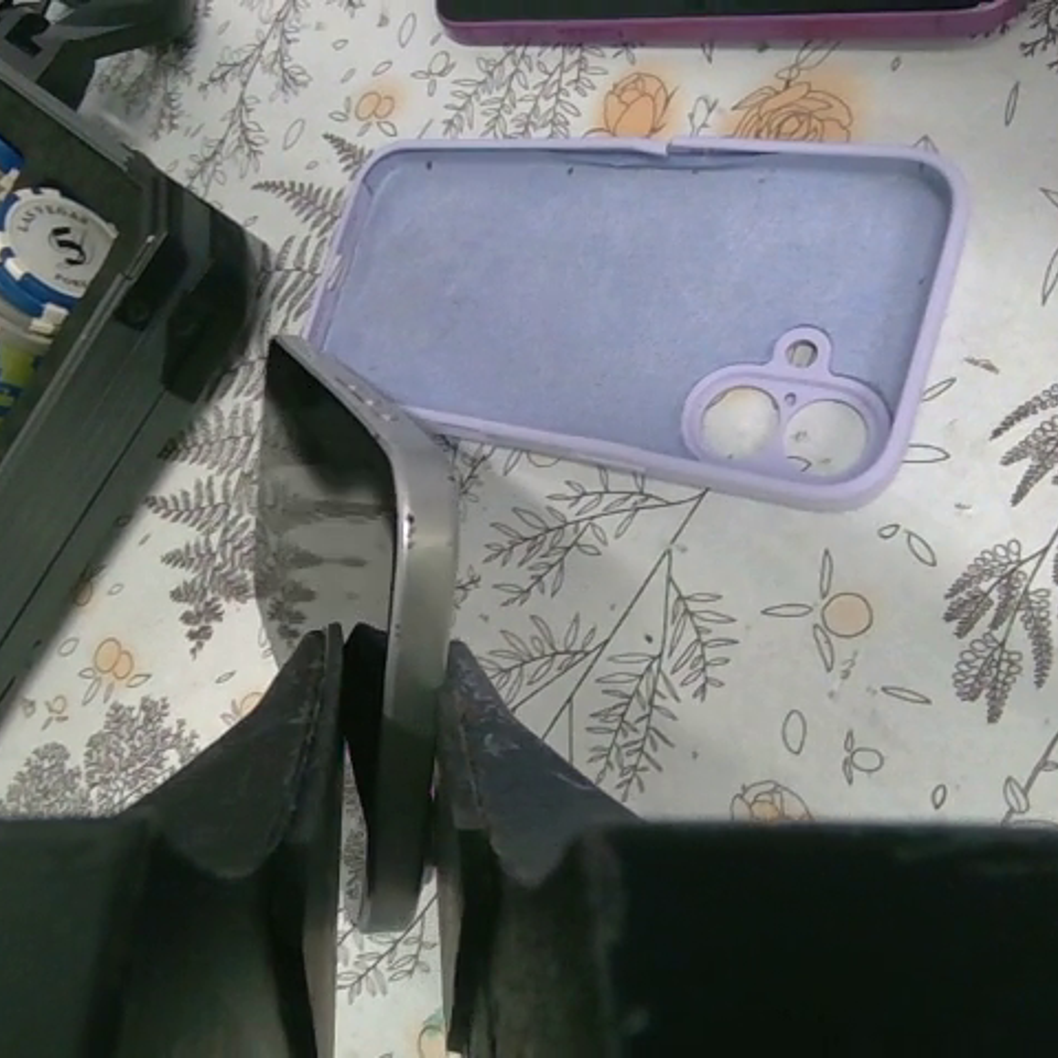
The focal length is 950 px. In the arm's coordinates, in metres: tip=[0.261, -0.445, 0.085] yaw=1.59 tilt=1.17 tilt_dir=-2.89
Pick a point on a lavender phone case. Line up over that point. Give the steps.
Lavender phone case: pixel (585, 287)
Where the gripper would land: (561, 691)
Gap right in the picture ≈ 0.011 m
Gap up in the picture ≈ 0.096 m
Picture right, in the arm's axes = (cos(yaw), sin(yaw)) = (cos(1.59), sin(1.59)) = (-0.019, 1.000)
Picture up, in the arm's axes = (-sin(yaw), cos(yaw)) = (-1.000, -0.019)
Move = gap right · picture right + gap up · picture up = 0.011 · (-0.019, 1.000) + 0.096 · (-1.000, -0.019) = (-0.096, 0.009) m
Goal = tip + move = (0.261, -0.445) + (-0.096, 0.009) = (0.165, -0.436) m
Distance to move = √((-0.096)² + 0.009²) = 0.096 m
Lined up before the move (within 0.02 m)? 0.096 ≥ 0.02, so no
